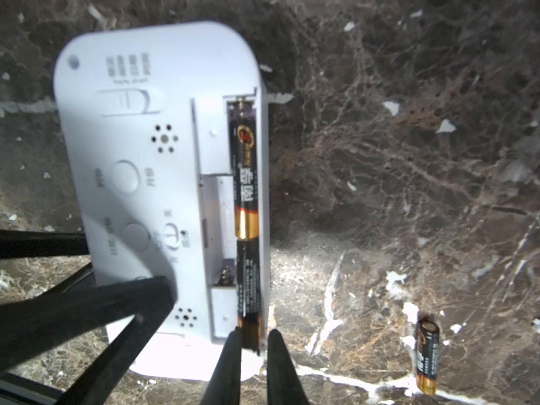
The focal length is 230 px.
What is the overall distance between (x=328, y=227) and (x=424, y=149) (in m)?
0.060

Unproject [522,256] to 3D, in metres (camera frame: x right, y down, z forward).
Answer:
(0.136, 0.027, 0.134)

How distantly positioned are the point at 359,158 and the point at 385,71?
0.128ft

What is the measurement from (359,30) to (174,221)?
116 mm

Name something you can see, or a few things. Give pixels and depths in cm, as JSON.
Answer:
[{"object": "brown marble table", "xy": [423, 174], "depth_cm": 12.5}, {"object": "alarm", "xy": [142, 140], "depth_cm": 7.9}]

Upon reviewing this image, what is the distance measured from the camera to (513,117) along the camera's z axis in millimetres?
118

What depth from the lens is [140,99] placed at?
0.076 metres

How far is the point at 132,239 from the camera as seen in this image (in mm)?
88

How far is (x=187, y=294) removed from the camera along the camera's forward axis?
92mm

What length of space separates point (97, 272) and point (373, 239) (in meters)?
0.140

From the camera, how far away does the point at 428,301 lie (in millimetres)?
142

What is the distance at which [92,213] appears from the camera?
86mm

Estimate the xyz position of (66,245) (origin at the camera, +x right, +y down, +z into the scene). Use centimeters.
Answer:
(-10.0, 2.0, 10.3)

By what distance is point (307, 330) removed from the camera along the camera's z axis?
149 millimetres

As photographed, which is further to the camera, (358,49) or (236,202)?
(358,49)

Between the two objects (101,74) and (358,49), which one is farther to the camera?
(358,49)

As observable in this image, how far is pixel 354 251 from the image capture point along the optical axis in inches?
5.36

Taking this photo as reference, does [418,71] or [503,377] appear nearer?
[418,71]
